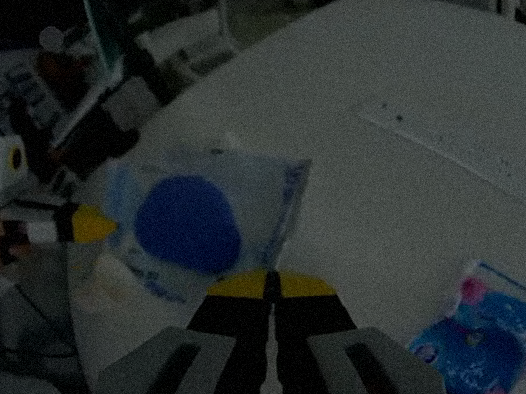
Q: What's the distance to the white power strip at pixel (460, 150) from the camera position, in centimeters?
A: ~20.7 centimeters
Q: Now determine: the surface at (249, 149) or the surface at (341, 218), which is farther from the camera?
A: The surface at (249, 149)
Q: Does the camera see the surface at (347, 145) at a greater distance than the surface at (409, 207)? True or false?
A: True
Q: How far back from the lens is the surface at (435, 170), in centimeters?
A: ~21.3 centimeters
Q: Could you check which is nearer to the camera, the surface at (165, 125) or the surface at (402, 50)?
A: The surface at (402, 50)
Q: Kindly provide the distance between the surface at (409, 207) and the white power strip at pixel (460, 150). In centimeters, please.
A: ~10.2 centimeters
